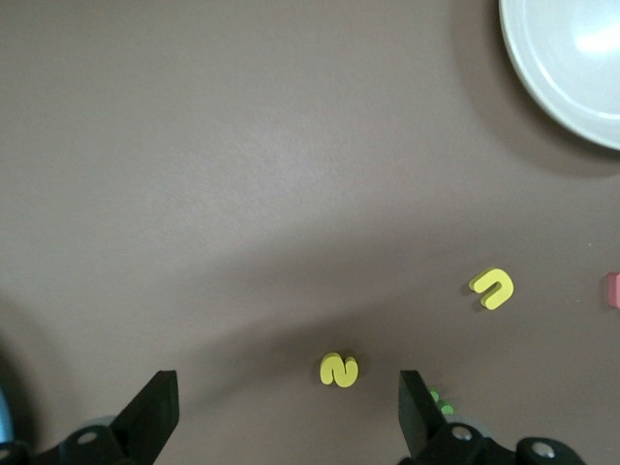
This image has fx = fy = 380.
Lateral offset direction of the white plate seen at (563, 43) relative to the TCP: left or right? right
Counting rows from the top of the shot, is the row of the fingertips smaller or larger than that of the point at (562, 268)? larger
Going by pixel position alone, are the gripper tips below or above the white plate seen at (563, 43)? below
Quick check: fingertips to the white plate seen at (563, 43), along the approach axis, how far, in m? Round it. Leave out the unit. 0.10
